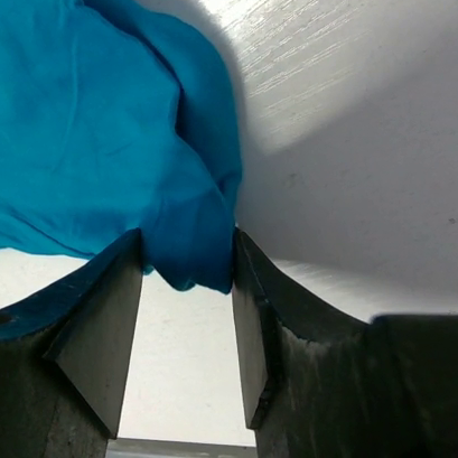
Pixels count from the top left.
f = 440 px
the cloth at (36, 100) left-right offset	left by 5.4 centimetres
